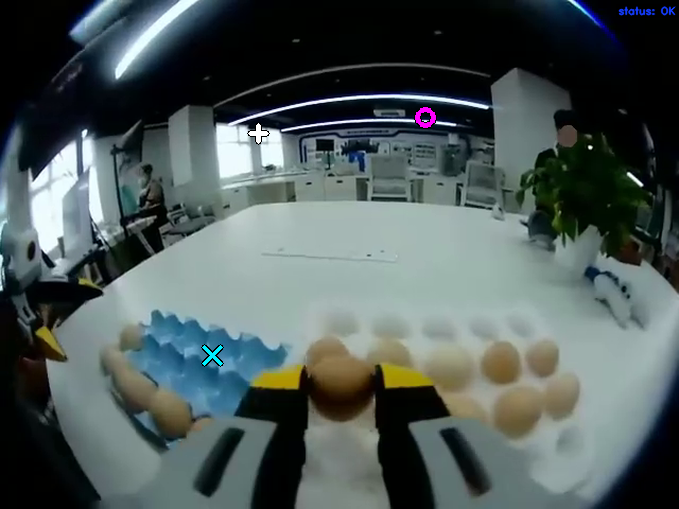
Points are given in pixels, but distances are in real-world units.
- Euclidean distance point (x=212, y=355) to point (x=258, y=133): 671.3 cm
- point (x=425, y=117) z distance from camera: 506.8 cm
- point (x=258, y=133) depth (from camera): 524.9 cm
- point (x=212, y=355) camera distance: 18.9 cm
